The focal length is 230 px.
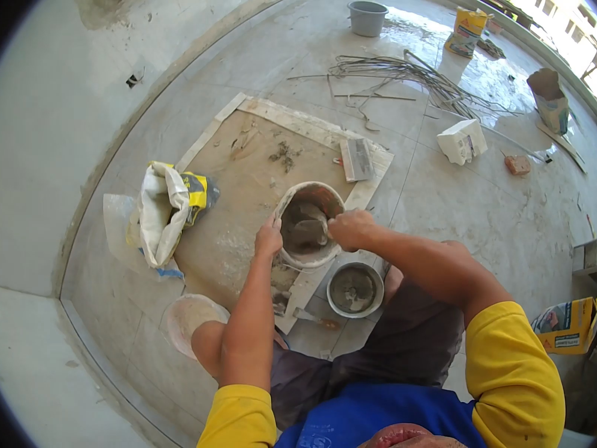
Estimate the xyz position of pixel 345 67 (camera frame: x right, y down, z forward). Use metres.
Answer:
(0.257, -0.902, 1.075)

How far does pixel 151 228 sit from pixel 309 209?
51.1cm

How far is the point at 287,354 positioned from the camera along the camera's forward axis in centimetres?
43.9

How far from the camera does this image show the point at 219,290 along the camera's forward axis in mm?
807

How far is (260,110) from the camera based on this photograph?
0.99 metres

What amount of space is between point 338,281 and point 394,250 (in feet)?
1.56

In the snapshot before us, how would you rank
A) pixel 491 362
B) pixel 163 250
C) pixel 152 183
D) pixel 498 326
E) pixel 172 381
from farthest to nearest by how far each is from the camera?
pixel 172 381
pixel 152 183
pixel 163 250
pixel 498 326
pixel 491 362

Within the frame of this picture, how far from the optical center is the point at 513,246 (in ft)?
2.29

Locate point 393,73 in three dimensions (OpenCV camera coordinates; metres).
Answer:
(0.546, -0.892, 1.057)

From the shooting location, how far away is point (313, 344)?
0.74 meters

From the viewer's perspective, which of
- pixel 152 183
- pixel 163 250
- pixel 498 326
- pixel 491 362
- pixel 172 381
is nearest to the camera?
pixel 491 362

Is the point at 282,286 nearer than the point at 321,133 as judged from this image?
Yes

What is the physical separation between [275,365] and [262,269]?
19.4 centimetres

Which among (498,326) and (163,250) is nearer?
(498,326)

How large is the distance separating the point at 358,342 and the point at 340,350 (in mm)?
69

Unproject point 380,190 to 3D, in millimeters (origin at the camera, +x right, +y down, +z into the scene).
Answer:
(322, -132, 858)

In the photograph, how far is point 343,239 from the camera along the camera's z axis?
0.42 meters

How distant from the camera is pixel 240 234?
84.6 centimetres

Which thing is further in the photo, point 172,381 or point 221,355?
point 172,381

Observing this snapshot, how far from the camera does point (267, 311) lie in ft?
1.25

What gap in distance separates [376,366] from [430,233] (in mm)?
606

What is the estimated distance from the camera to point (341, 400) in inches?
12.18

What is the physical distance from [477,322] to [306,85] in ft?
4.10
